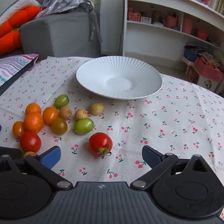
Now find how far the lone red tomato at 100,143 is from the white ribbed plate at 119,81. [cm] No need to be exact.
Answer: The Euclidean distance from the white ribbed plate at 119,81 to the lone red tomato at 100,143 measures 21 centimeters.
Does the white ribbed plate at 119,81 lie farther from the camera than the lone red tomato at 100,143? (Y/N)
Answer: Y.
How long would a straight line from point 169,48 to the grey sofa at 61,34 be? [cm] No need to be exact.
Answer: The segment joining point 169,48 and the grey sofa at 61,34 has a length of 112 centimeters.
